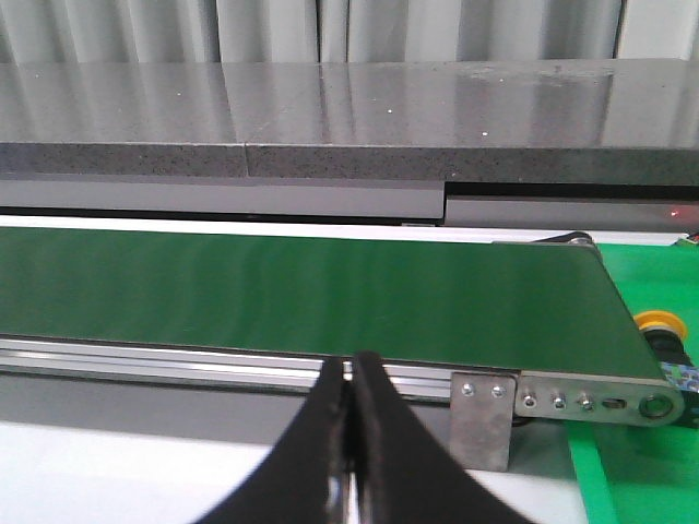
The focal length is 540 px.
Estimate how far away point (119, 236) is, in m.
0.450
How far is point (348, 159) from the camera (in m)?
0.579
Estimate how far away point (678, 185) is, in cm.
54.3
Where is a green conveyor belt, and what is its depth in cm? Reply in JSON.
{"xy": [306, 289], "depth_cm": 36.7}
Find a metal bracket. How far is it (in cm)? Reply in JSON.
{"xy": [482, 420], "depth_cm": 29.9}
